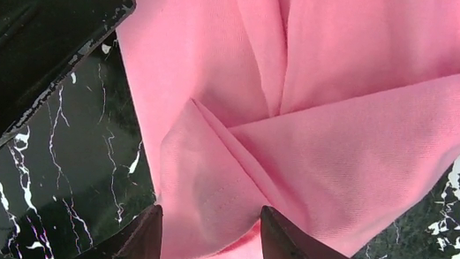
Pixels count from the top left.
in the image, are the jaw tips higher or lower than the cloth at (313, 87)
Lower.

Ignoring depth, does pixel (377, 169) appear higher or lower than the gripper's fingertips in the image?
Higher.

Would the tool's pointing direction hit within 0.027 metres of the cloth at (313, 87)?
Nope.

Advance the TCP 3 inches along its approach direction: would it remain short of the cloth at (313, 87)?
Nope.

